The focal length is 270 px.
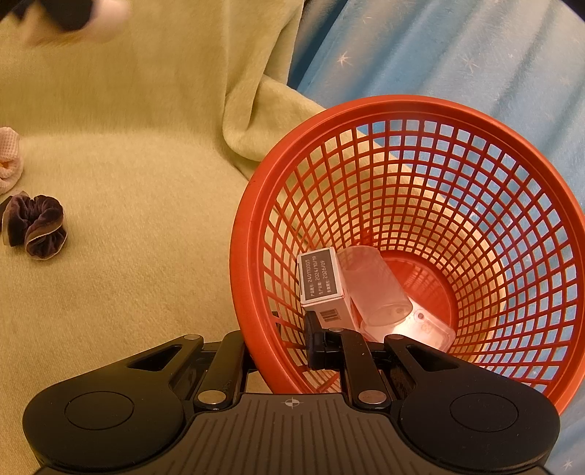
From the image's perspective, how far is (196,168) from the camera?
0.396 metres

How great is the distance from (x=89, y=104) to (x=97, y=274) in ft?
0.657

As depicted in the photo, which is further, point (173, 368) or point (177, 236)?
point (177, 236)

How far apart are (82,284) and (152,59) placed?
26.3 cm

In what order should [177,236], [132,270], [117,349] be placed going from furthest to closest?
[177,236] → [132,270] → [117,349]

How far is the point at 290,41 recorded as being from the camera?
0.333 meters

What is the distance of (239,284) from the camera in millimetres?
94

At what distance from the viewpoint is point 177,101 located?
0.986 ft

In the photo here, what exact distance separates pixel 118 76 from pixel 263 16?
8.29 inches

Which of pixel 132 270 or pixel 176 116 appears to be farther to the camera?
pixel 176 116

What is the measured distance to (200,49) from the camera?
26.4cm

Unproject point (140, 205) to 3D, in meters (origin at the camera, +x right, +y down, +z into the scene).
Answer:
(-0.196, -0.045, 0.293)

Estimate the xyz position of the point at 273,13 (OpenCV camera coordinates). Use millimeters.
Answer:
(-33, -325, 279)

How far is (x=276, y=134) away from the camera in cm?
41.5

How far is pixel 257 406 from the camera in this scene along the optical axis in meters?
0.049

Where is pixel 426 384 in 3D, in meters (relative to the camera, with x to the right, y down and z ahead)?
(0.032, 0.035, 0.054)

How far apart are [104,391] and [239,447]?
35 millimetres

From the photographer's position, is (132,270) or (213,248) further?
(213,248)

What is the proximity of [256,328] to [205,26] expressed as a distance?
0.350 m

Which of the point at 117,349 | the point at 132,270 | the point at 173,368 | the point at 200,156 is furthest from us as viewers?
the point at 200,156

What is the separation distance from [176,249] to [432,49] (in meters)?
0.589

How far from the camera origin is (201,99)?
32.4 cm

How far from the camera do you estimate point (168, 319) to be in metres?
0.217
